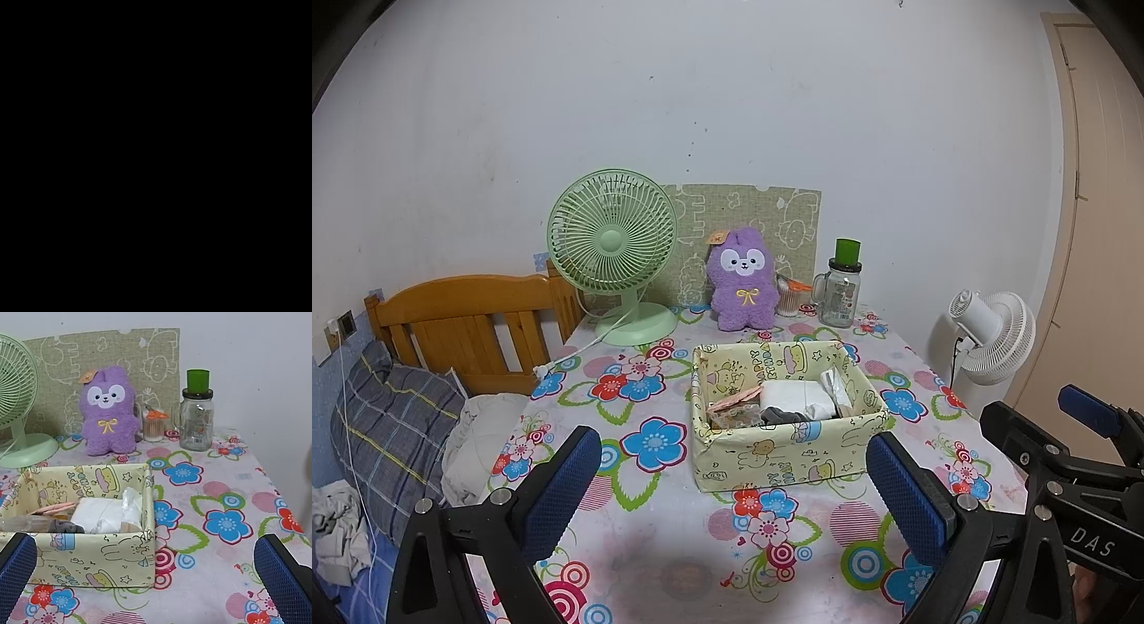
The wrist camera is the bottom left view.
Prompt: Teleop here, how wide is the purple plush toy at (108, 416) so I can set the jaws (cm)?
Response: Roughly 12.1 centimeters.

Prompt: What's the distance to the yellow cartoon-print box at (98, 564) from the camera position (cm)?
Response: Somewhere near 29.2 centimeters.

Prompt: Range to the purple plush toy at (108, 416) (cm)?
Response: Looks like 62.6 centimeters.

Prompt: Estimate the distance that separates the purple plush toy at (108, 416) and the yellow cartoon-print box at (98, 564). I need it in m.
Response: About 0.398 meters.

